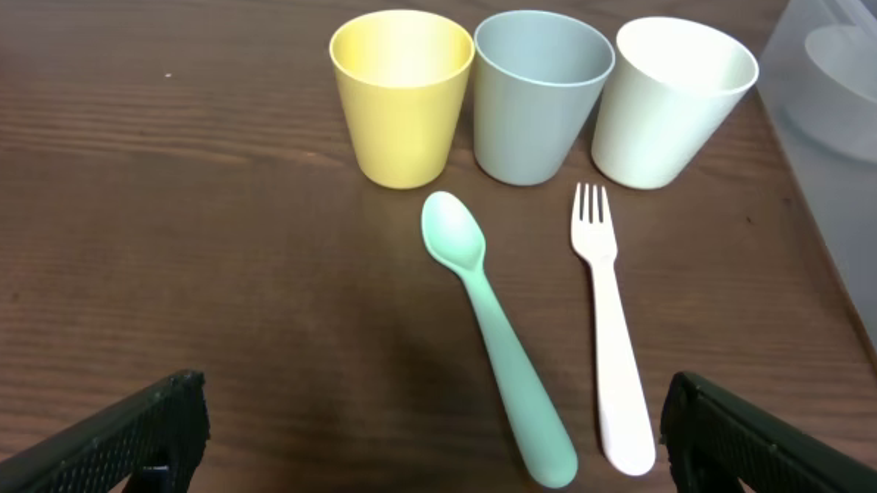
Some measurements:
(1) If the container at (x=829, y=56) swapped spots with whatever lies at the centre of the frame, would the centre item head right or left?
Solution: right
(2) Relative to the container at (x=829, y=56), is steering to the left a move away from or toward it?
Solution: away from
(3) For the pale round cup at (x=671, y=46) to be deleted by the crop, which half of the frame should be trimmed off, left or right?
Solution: right
